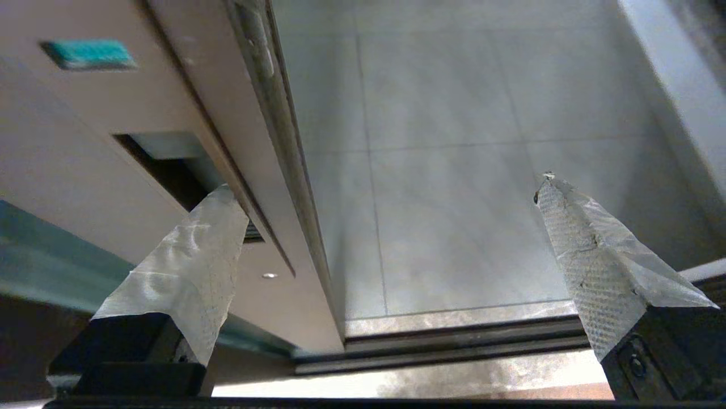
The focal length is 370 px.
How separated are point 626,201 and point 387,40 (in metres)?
1.12

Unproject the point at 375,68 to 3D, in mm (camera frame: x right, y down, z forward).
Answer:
(73, -587, 1520)

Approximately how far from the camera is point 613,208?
1284mm

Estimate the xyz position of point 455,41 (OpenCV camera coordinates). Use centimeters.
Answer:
(41.3, -72.3, 156.4)

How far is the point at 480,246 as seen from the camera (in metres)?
1.26

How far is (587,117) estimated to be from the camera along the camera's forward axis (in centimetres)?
143.0

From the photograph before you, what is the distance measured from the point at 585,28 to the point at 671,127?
54.5 cm

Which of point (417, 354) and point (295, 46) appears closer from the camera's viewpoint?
point (417, 354)

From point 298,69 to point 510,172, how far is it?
3.070ft

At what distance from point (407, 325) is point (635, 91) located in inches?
51.45

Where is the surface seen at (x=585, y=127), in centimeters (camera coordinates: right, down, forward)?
(88.0, -32.4, 141.5)

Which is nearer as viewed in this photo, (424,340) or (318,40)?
(424,340)

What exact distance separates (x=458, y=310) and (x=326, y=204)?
568 mm

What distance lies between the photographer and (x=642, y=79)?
147.4cm

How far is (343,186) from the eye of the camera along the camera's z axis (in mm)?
1346

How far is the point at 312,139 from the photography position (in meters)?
1.41

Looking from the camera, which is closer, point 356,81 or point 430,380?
point 430,380

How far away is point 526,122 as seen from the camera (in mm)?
1426

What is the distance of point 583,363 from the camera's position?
110.0 cm

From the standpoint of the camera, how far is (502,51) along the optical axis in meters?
1.54

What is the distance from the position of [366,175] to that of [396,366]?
649mm
